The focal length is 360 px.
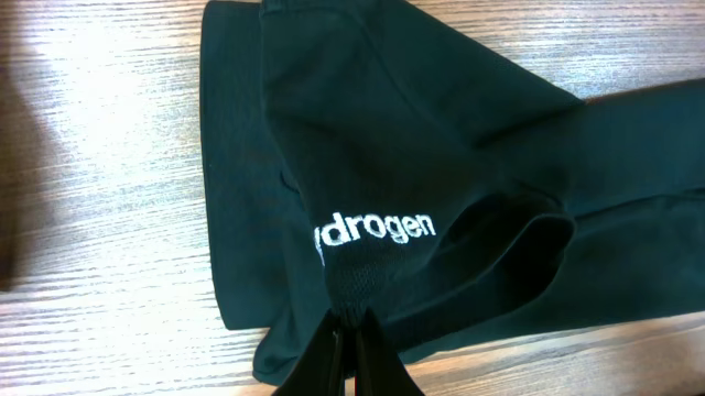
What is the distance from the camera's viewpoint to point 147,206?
0.219 meters

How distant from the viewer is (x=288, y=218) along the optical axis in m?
0.226

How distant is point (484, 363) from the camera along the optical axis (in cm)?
29.9

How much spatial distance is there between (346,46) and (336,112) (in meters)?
0.039

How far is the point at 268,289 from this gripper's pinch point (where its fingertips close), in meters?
0.154

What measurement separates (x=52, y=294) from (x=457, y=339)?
281 millimetres

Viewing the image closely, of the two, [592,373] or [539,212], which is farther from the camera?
[592,373]

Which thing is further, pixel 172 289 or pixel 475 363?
pixel 475 363

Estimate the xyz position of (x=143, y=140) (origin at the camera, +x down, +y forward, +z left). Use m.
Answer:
(-0.035, 0.209, 0.123)

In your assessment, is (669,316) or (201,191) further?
(669,316)

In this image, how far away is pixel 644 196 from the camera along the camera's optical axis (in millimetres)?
267

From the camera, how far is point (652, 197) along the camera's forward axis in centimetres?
27.2

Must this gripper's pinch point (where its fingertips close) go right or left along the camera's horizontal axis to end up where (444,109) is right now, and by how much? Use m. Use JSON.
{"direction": "right", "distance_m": 0.060}

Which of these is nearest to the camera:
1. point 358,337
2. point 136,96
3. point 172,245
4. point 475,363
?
point 358,337

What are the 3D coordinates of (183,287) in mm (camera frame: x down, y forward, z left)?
(59, 237, 113)

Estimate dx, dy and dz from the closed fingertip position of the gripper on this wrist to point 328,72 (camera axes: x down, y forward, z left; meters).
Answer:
(-0.109, 0.115, 0.013)

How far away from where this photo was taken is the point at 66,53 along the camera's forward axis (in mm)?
191

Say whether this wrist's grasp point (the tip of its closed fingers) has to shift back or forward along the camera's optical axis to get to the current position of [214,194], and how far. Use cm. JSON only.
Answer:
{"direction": "forward", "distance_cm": 12.5}

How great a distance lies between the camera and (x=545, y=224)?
0.246 m

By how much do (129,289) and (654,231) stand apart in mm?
392

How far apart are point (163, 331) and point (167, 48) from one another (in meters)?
0.182

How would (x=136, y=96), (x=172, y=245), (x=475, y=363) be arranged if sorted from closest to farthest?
(x=136, y=96), (x=172, y=245), (x=475, y=363)

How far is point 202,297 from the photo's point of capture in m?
0.241

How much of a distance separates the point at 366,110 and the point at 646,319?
0.304 meters

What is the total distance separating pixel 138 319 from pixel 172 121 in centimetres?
13.5

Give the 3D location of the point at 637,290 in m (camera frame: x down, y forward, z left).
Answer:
(0.076, 0.293, -0.235)

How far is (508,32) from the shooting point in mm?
229
